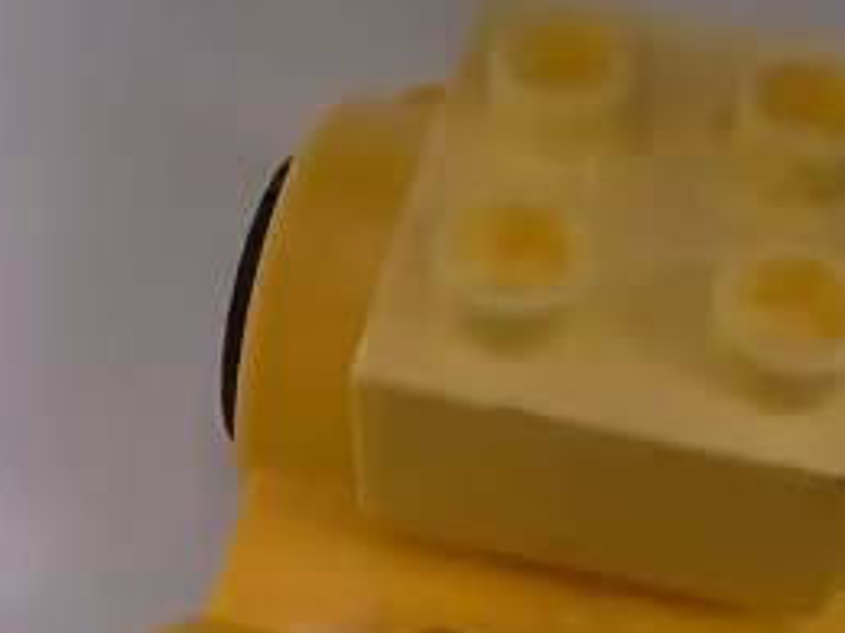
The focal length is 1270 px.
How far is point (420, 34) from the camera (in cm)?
14.3
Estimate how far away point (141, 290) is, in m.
0.124
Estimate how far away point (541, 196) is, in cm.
7.8
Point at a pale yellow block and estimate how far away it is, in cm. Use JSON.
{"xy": [641, 313], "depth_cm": 7.4}
